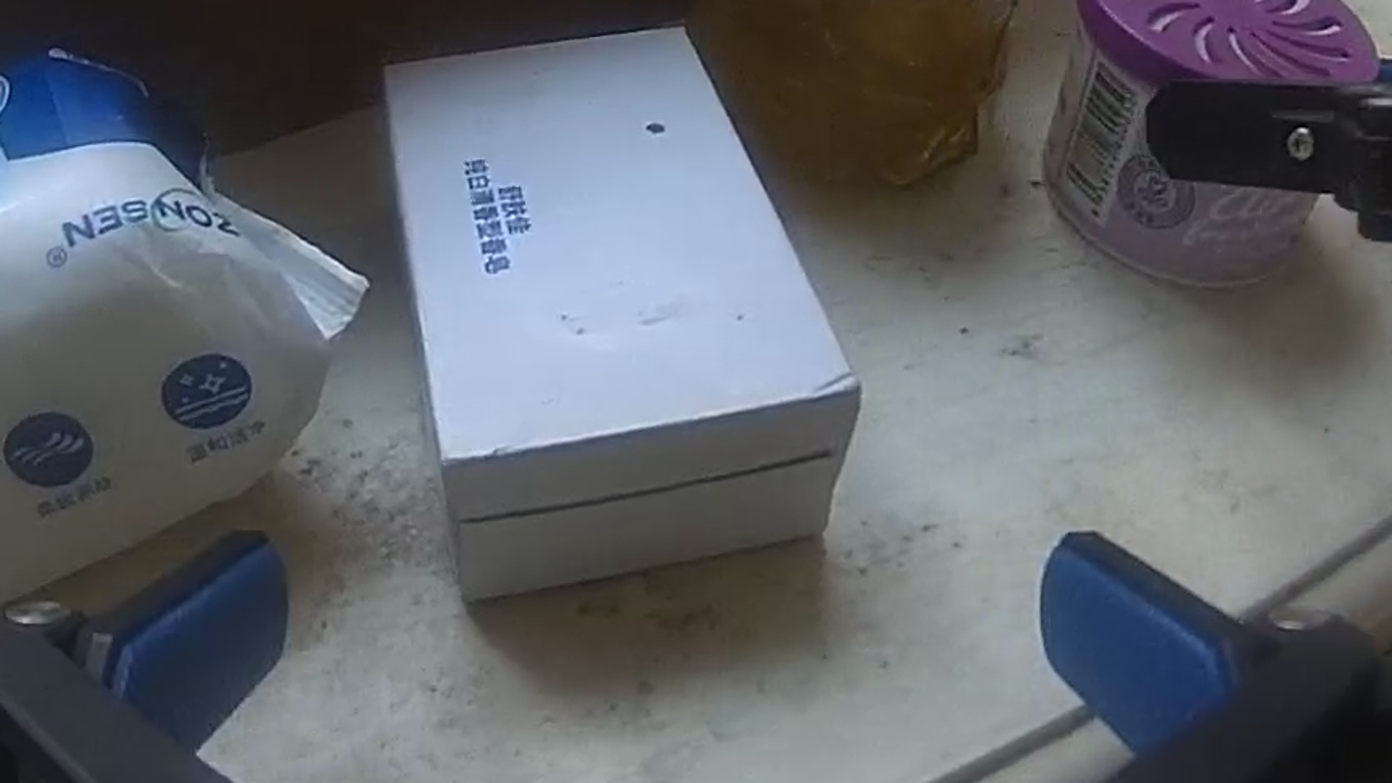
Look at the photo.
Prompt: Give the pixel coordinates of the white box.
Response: (622, 276)

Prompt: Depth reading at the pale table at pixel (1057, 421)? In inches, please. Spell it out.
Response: Nine inches.

